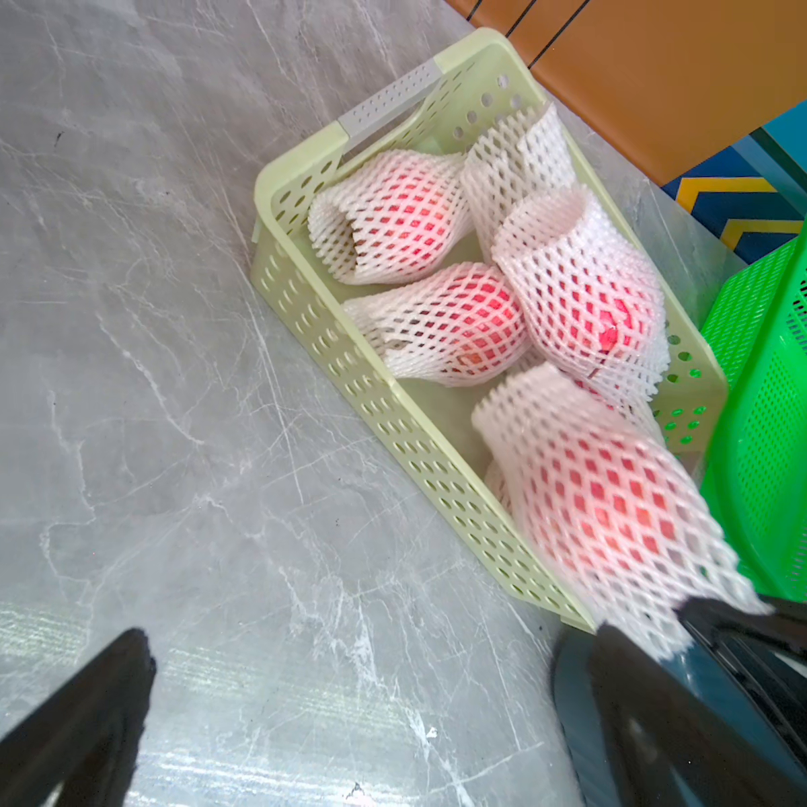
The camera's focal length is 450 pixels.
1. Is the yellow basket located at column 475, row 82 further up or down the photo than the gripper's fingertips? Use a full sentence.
The yellow basket located at column 475, row 82 is further up in the photo.
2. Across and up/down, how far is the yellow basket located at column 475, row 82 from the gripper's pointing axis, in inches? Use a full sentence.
To line the gripper up with the yellow basket located at column 475, row 82 in its own frame, it should move 2.7 in to the right and 5.0 in up.
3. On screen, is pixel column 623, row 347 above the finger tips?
Yes.
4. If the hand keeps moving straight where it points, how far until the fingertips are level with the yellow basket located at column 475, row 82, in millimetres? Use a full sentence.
For the fingertips to be even with the yellow basket located at column 475, row 82, the arm must advance 291 mm.
